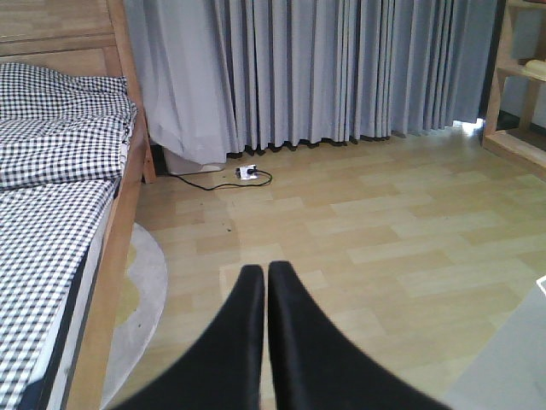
lens-to-pixel (514, 207) distance (meters) = 1.92
real distance pixel (514, 207) to pixel (252, 122) (meters) = 1.42
pixel (75, 248) depth from viewpoint (meters) = 0.95
pixel (252, 122) observed depth (meters) = 2.50
closer to camera (pixel (459, 114) vs pixel (130, 51)) = pixel (130, 51)
depth of pixel (252, 120) (meters) = 2.50
estimated 3D distance, pixel (252, 120) to pixel (130, 51) (meters) = 0.77
